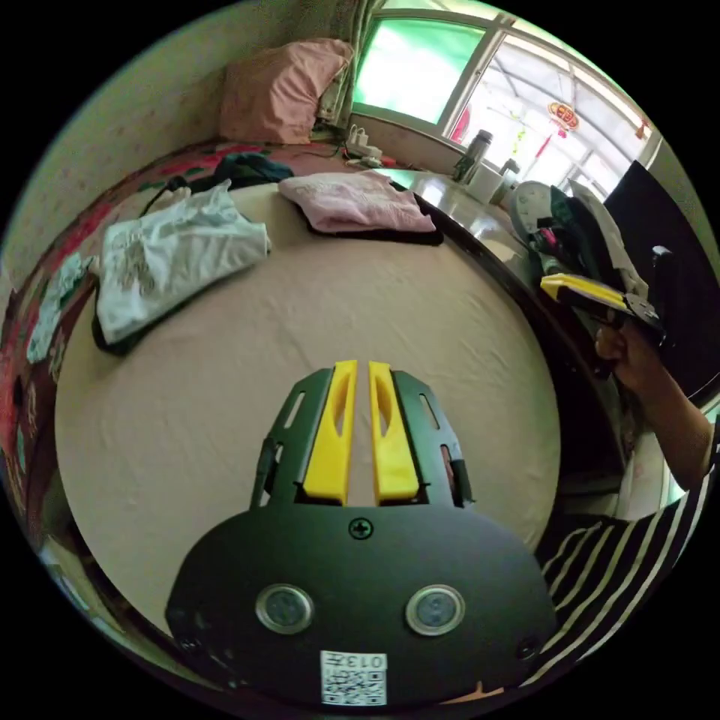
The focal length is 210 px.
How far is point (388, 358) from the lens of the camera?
266 millimetres

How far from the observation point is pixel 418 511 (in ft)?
0.161

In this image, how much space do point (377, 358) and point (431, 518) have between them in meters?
0.222

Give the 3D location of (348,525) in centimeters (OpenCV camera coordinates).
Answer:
(-0.4, 4.3, 4.7)

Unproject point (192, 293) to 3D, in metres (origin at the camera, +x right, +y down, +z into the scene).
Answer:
(-0.232, -0.098, 0.219)

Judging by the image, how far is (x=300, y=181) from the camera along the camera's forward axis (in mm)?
358

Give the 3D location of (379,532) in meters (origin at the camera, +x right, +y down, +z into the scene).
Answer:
(0.004, 0.043, 0.045)

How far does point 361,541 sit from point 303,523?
0.65 inches

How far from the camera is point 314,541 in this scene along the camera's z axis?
0.042 meters

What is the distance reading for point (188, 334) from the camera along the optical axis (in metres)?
0.215

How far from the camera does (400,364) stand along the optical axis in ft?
0.872

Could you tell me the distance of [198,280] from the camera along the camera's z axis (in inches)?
8.45

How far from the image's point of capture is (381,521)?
0.047 m

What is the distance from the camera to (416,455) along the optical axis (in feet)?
0.236
